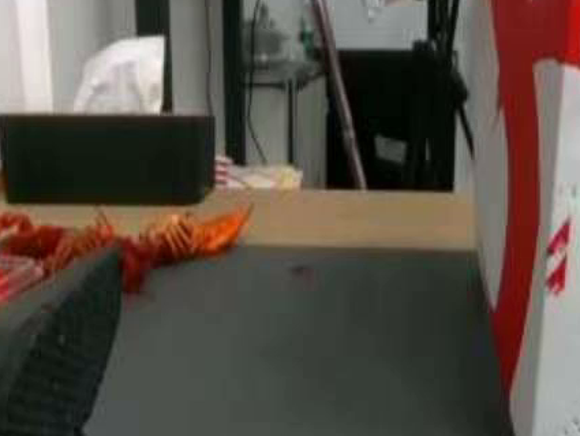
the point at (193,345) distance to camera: 17 in
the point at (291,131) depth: 79 in
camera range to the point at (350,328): 17 in
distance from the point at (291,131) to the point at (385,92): 36 in
